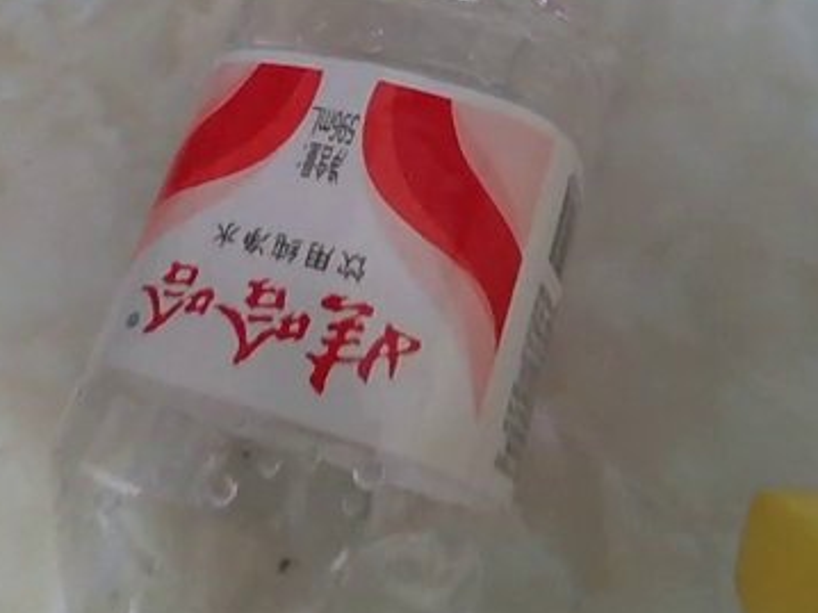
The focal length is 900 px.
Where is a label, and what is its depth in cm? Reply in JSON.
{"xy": [345, 272], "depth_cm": 11.1}
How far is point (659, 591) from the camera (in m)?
0.15
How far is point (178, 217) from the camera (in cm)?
12.2
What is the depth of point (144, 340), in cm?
11.4
